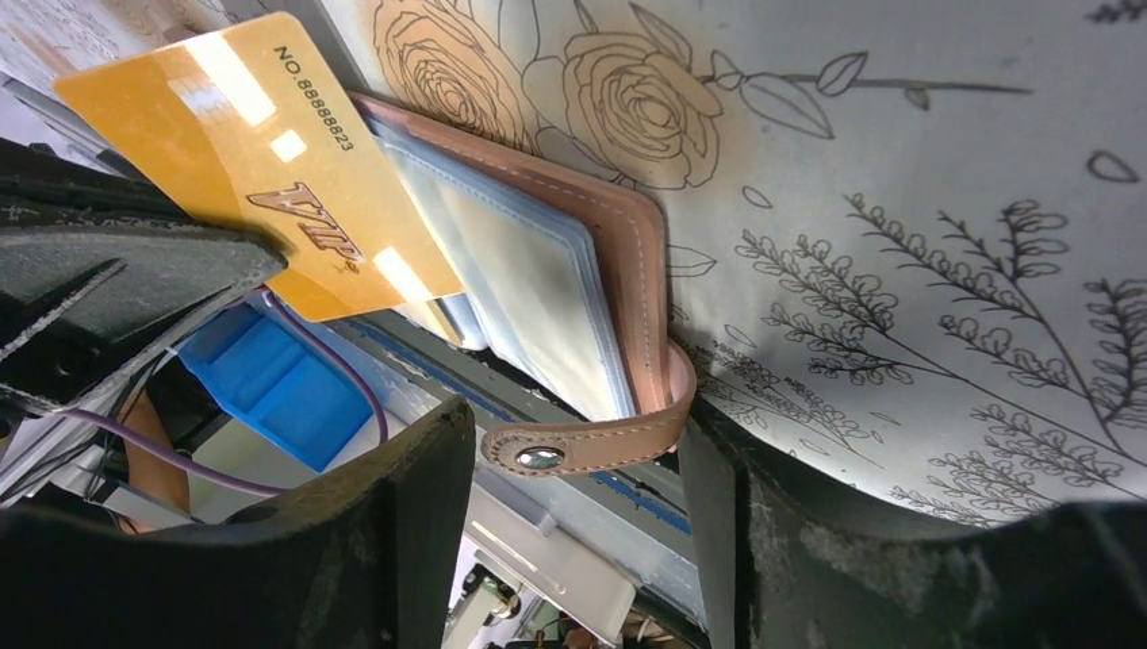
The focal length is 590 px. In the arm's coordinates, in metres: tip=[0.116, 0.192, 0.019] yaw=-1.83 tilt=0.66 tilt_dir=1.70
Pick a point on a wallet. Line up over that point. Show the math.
Wallet: at (618, 215)
Going straight down, the gripper lands at: (590, 384)
Gap right in the picture ≈ 0.001 m
Gap up in the picture ≈ 0.062 m
Picture right, in the arm's axes = (cos(yaw), sin(yaw)) = (cos(-1.83), sin(-1.83)) = (-0.256, -0.967)
Picture up, in the arm's axes = (-sin(yaw), cos(yaw)) = (0.967, -0.256)
Move = gap right × picture right + gap up × picture up = 0.001 × (-0.256, -0.967) + 0.062 × (0.967, -0.256) = (0.060, -0.017) m
Target = tip + move = (0.116, 0.192) + (0.060, -0.017) = (0.176, 0.175) m
Length of the move = √(0.060² + (-0.017)²) = 0.062 m
Lined up before moving (within 0.02 m)? 0.062 ≥ 0.02, so no
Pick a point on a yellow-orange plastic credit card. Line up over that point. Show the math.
Yellow-orange plastic credit card: at (225, 111)
Going straight down, the gripper lands at: (590, 384)
Gap right in the picture ≈ -0.083 m
Gap up in the picture ≈ 0.056 m
Picture right, in the arm's axes = (cos(yaw), sin(yaw)) = (cos(-1.83), sin(-1.83)) = (-0.256, -0.967)
Picture up, in the arm's axes = (-sin(yaw), cos(yaw)) = (0.967, -0.256)
Move = gap right × picture right + gap up × picture up = -0.083 × (-0.256, -0.967) + 0.056 × (0.967, -0.256) = (0.075, 0.066) m
Target = tip + move = (0.116, 0.192) + (0.075, 0.066) = (0.191, 0.258) m
Length of the move = √(0.075² + 0.066²) = 0.100 m
Lined up before moving (within 0.02 m)? 0.100 ≥ 0.02, so no
